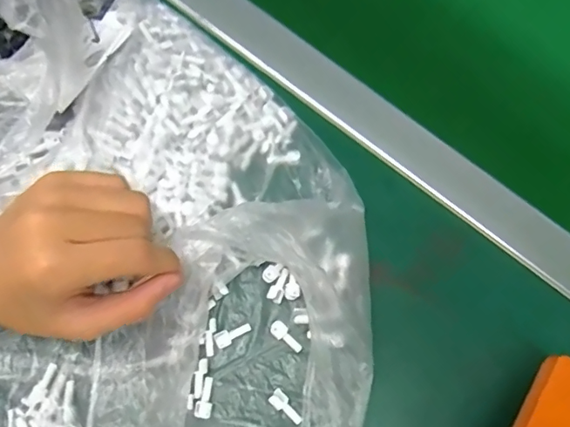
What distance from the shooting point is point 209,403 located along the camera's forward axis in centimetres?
29.9

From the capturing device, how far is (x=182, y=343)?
0.299m

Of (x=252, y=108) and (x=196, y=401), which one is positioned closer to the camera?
(x=196, y=401)

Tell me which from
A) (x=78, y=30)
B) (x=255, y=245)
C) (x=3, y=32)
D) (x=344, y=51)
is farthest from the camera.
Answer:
(x=344, y=51)

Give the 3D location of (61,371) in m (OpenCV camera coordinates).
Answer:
(-0.137, 0.097, 0.301)

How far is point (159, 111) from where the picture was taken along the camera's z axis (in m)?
0.326

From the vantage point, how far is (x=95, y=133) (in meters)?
0.312

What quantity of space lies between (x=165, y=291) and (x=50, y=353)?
10.1cm

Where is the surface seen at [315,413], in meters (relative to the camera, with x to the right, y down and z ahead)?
(0.019, 0.124, 0.305)

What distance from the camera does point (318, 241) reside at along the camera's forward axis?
329mm

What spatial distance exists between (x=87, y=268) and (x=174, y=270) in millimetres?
49

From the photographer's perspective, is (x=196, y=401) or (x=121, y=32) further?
(x=121, y=32)

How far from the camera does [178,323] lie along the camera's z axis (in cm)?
29.8

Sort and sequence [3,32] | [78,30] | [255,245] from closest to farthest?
[255,245]
[78,30]
[3,32]

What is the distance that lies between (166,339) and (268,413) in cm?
7.9

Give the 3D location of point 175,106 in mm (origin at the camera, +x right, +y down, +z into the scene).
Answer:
(-73, -71, 327)

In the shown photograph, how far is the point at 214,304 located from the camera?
31.8 cm

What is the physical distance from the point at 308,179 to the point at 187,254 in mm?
99

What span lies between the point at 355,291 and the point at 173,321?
0.387 ft

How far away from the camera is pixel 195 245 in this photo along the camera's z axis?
0.299 meters

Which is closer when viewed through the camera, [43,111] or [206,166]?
[43,111]

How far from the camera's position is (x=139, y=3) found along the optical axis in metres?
0.352

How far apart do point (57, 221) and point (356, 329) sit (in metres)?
0.186
